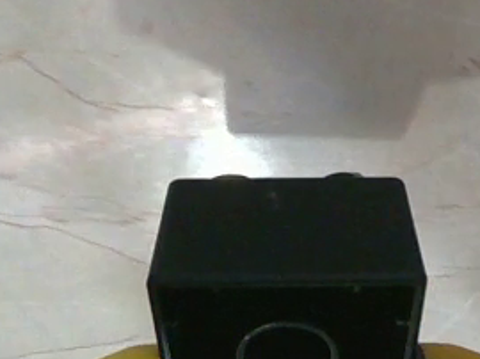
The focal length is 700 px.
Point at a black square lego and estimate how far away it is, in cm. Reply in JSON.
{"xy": [287, 304], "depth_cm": 8.1}
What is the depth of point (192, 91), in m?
0.12
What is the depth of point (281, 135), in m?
0.13
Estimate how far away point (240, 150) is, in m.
0.13
